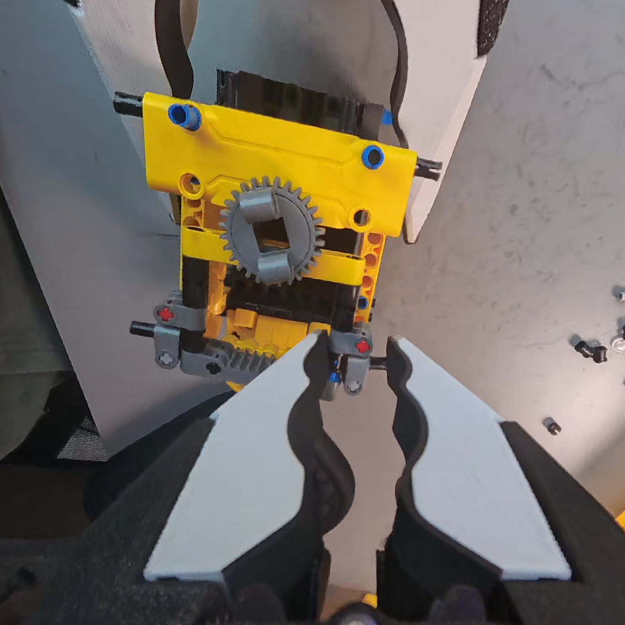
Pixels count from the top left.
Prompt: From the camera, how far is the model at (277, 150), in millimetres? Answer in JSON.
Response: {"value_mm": 119}

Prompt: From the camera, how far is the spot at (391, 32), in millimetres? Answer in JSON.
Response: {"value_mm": 192}

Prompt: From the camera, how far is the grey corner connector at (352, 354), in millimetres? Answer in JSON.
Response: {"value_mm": 135}

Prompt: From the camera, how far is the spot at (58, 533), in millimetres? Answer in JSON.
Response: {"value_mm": 401}

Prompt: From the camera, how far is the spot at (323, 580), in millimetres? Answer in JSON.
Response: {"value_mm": 295}

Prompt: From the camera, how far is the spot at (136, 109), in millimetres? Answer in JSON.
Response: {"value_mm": 123}

